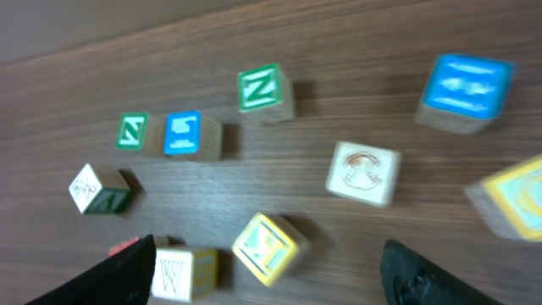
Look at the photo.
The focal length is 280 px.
The gripper's remaining advance to be level with the pale wooden cube @ (x=100, y=191) is 11.2 cm.
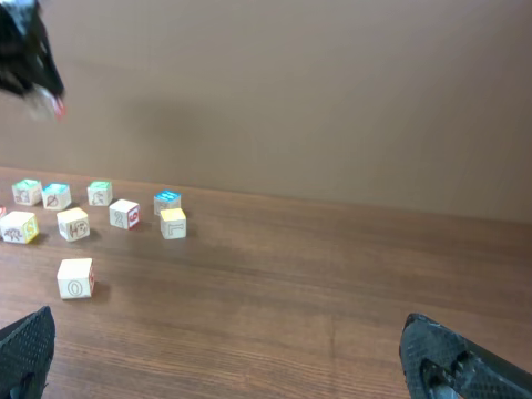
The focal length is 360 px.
The gripper's remaining advance to be level with the pale cube @ (x=74, y=275) is 22.1 cm.
